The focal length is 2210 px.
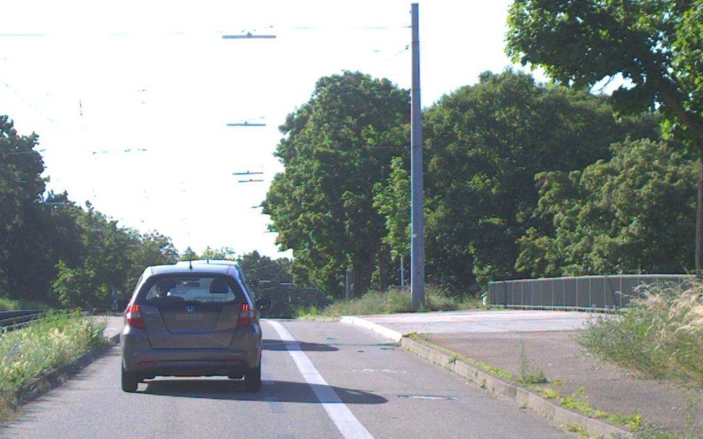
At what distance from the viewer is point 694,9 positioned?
3210 centimetres

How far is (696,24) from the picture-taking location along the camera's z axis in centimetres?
3171

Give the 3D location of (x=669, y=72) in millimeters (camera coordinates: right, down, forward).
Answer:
(4200, -1927, 29434)

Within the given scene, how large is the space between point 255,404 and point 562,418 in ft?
11.1

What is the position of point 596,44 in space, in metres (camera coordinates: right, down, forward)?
(3.22, -2.29, 29.25)

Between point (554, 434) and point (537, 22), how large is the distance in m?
10.4

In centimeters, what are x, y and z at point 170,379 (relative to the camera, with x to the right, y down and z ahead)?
(-211, 186, 2570)

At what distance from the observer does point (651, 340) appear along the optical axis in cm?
2777

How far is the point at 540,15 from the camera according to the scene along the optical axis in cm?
2975

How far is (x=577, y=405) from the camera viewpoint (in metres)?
22.5

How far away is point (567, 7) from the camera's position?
1140 inches

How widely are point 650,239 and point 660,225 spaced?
20.8 inches

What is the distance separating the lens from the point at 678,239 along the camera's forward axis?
6920 centimetres

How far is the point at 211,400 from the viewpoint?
81.1ft

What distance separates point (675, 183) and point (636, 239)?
2109mm

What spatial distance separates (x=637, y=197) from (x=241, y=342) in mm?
44900

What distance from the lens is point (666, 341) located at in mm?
28959

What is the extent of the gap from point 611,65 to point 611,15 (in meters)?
0.68
